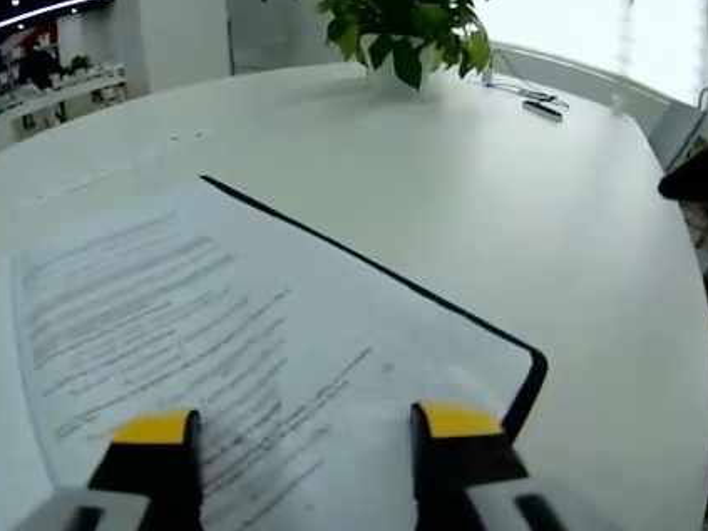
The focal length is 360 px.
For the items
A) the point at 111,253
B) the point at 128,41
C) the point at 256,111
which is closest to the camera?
the point at 111,253

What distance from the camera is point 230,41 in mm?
2959

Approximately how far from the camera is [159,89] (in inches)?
82.88

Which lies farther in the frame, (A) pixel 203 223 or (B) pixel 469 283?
(A) pixel 203 223

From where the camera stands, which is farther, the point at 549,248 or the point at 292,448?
the point at 549,248

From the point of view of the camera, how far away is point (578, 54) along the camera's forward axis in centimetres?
149.9

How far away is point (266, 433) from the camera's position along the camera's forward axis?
114mm

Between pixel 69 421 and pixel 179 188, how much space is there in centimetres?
22.1

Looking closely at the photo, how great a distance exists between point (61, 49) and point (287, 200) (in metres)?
6.885

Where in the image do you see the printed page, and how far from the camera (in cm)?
[186,325], 15.2 cm

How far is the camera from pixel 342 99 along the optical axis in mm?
601

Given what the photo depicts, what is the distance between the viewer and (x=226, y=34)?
7.580ft

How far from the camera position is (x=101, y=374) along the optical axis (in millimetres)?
122

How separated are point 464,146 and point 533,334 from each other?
305mm

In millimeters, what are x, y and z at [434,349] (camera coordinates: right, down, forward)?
(36, 37, 149)

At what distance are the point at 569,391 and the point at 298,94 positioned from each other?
0.681 metres

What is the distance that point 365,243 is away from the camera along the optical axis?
229mm

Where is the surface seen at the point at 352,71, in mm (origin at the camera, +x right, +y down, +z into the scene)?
(11, -619, 1010)
